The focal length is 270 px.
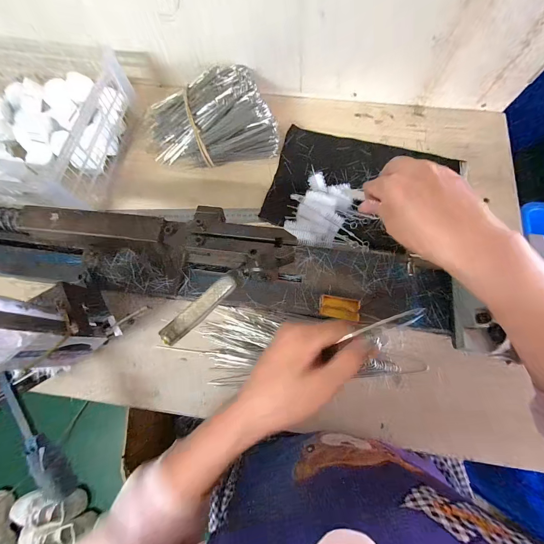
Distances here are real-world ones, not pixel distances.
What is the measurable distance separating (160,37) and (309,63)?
10.14 inches

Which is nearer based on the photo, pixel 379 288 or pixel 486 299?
pixel 486 299

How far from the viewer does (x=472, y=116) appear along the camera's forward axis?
49.7 cm

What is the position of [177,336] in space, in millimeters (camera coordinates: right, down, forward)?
(-81, 55, 230)

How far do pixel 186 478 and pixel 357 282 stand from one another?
0.294m

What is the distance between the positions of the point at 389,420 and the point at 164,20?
69.4 cm

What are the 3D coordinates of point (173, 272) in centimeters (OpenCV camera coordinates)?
(-14.0, 0.1, 38.2)

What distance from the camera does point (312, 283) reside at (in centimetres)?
38.4

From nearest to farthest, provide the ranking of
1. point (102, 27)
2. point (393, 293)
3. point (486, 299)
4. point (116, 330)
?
1. point (486, 299)
2. point (116, 330)
3. point (393, 293)
4. point (102, 27)

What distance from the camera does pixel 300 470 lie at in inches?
9.87

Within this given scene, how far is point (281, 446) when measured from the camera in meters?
0.299

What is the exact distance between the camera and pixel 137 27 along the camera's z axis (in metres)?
0.442

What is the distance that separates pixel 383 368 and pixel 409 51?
19.88 inches

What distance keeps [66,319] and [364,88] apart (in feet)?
1.971

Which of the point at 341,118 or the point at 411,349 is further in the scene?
the point at 341,118

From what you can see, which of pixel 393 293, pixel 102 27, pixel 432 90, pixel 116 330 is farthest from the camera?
pixel 432 90

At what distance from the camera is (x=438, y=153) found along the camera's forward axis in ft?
1.613

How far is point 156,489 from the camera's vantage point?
0.217m

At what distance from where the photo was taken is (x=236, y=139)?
18.18 inches

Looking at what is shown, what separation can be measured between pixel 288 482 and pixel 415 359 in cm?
25.4

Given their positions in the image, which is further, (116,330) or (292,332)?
(116,330)

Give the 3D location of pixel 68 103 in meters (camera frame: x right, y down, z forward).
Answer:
(-0.367, -0.303, 0.482)

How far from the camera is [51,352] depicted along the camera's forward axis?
0.277 m
